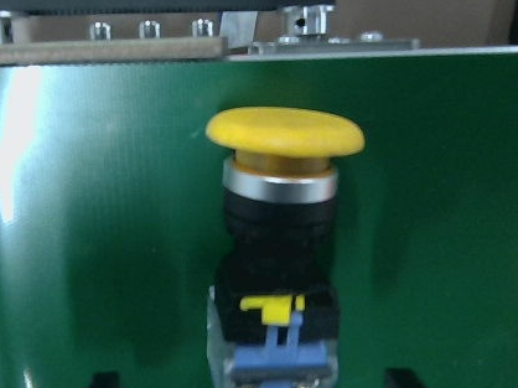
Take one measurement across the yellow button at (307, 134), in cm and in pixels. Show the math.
Physical size ≈ 4.0 cm
Edge pixels: (209, 124), (363, 140)
Size in pixels = √((363 - 209)² + (140 - 124)²) = 155 px
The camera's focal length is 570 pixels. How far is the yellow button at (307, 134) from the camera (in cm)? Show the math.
Depth = focal length · physical size / size in pixels = 570 · 4.0 / 155 = 14.7 cm
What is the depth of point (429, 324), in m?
0.181
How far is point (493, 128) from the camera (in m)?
0.168
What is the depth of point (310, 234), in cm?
15.1
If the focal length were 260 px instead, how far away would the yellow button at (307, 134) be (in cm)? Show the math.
Depth = focal length · physical size / size in pixels = 260 · 4.0 / 155 = 6.7 cm
